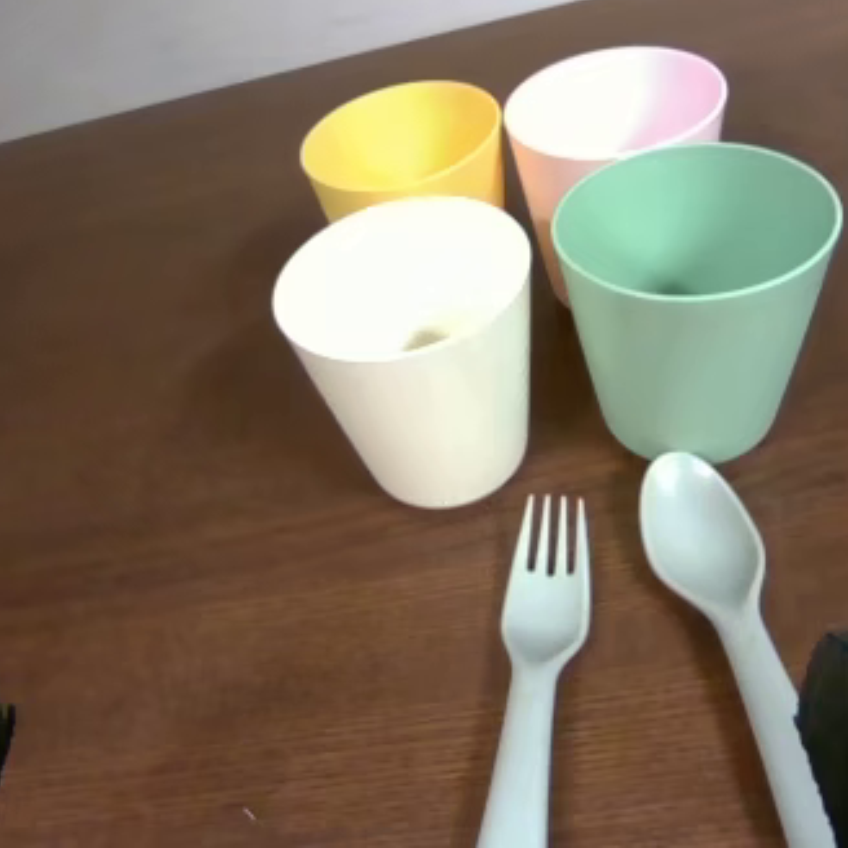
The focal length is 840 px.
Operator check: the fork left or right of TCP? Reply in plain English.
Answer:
Confirmed: right.
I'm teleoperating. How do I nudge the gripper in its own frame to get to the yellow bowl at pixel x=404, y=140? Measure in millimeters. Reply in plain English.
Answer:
4 mm left, 10 mm up and 284 mm forward to get there.
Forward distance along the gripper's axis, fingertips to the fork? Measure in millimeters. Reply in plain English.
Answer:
It's 131 mm.
